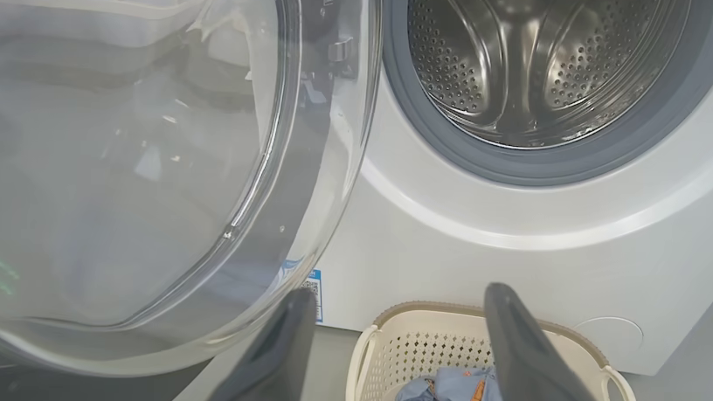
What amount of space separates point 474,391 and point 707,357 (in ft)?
1.509

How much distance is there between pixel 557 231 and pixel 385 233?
0.665 ft

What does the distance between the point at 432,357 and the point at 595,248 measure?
24.8 cm

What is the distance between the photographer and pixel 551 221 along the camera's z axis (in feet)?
1.570

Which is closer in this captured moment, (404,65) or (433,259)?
(404,65)

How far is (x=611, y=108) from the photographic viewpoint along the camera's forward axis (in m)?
0.435

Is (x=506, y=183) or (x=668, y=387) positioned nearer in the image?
(x=506, y=183)

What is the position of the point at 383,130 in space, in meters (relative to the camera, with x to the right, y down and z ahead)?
(0.029, -0.073, 0.462)

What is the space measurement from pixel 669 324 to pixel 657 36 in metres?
0.358

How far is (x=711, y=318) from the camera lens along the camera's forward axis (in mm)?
684

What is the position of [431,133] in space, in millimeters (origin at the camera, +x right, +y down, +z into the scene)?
(80, -71, 458)

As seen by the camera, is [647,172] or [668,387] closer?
[647,172]

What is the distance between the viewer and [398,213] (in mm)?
496

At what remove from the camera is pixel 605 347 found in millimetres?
547

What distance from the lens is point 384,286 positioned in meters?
0.563

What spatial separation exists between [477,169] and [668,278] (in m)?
0.270

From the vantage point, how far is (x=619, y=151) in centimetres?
41.8

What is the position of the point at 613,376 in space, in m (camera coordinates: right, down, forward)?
(0.279, 0.192, 0.430)

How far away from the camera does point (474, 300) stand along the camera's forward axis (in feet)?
1.793

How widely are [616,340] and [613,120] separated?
0.305 metres

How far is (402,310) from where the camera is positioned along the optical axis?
20.36 inches
